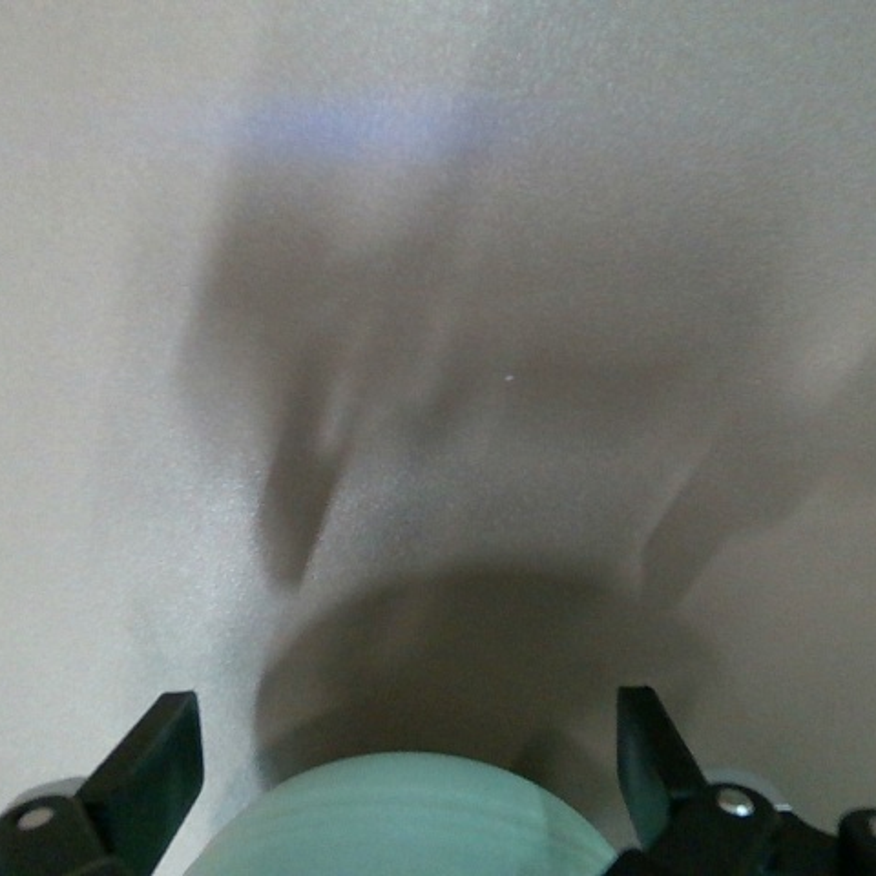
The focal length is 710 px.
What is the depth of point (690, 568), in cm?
16.7
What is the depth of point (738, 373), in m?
0.145
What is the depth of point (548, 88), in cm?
12.4
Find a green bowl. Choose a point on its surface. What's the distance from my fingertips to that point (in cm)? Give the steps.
Where the fingertips would meet: at (412, 697), depth ≈ 16.4 cm
Green bowl: at (378, 813), depth ≈ 14.1 cm
Ahead = object depth - fingertip depth = 14.1 - 16.4 = -2.3 cm
Right of the fingertips ≈ -0.5 cm
Down from the fingertips ≈ 1.5 cm
Distance = √(ahead² + right² + down²) = √((-2.3)² + (-0.5)² + 1.5²) = 2.8 cm
